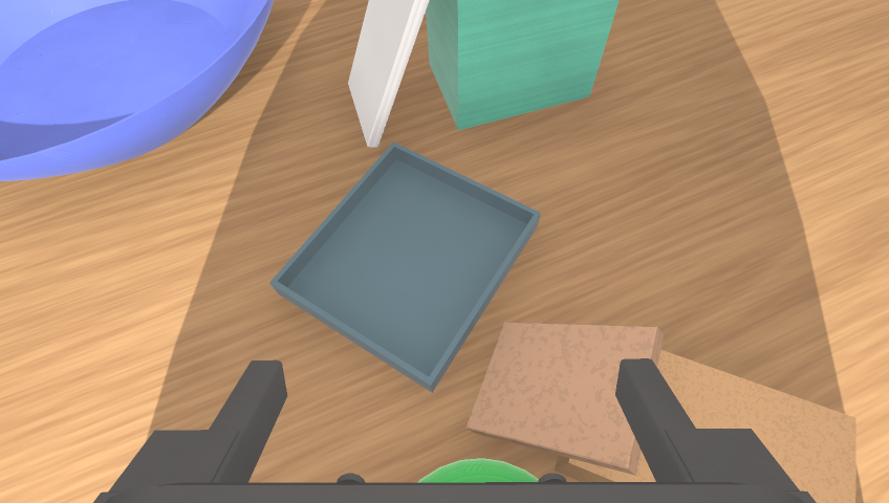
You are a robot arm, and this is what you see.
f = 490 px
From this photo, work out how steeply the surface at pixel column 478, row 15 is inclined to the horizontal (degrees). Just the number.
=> 90
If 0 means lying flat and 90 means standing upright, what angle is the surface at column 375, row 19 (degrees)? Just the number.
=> 67
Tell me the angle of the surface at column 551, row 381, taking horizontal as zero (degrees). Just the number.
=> 41
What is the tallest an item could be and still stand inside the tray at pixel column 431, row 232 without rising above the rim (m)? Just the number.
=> 0.011
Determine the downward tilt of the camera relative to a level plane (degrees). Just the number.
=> 61
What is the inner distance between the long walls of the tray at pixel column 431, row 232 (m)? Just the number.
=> 0.085
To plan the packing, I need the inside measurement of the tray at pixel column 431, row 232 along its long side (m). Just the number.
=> 0.096
